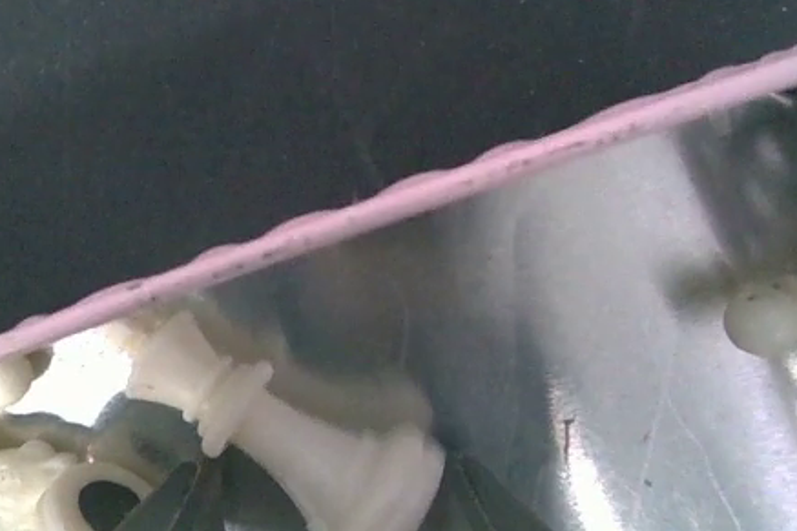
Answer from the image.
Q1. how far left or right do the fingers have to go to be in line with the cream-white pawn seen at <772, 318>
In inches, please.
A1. right by 2.0 in

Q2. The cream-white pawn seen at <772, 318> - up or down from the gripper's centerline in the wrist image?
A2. up

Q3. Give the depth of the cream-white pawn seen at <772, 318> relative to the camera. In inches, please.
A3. 3.2 in

